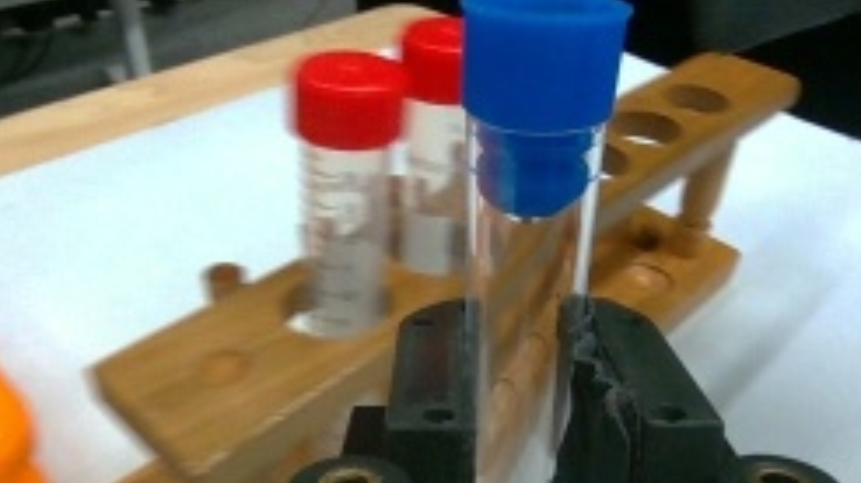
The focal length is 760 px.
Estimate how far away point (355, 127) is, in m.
0.128
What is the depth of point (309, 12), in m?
2.174
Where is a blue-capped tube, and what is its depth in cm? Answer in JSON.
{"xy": [544, 33], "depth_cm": 6.2}
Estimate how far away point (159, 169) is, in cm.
35.2
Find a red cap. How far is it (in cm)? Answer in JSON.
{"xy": [348, 82], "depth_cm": 12.7}
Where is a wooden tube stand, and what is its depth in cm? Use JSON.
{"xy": [229, 386], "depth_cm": 13.7}
